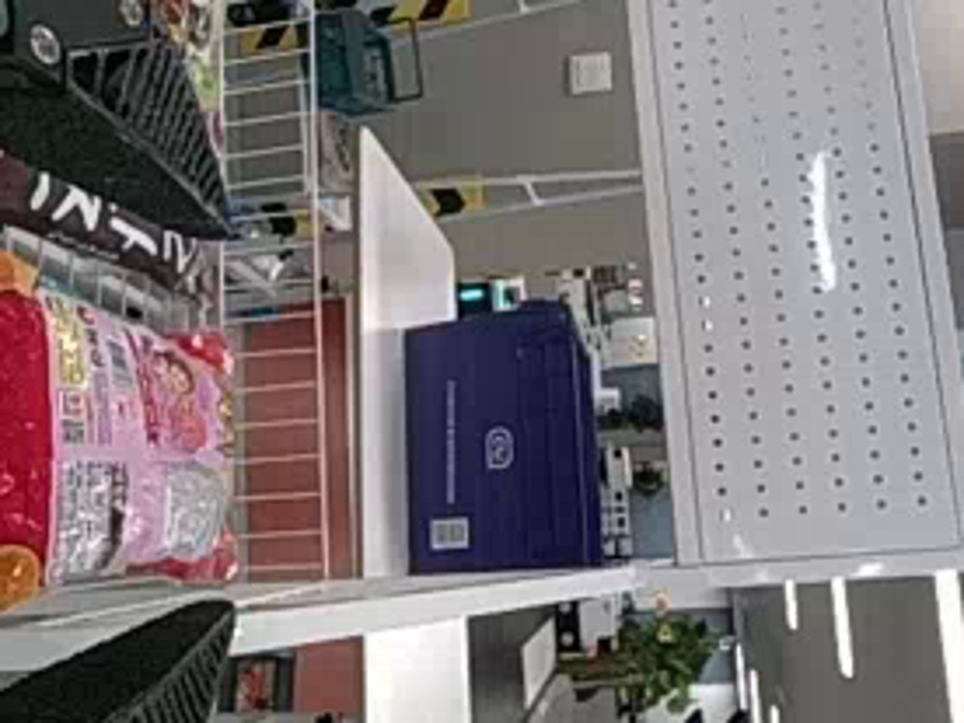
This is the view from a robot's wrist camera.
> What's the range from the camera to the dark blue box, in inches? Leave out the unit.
53.3
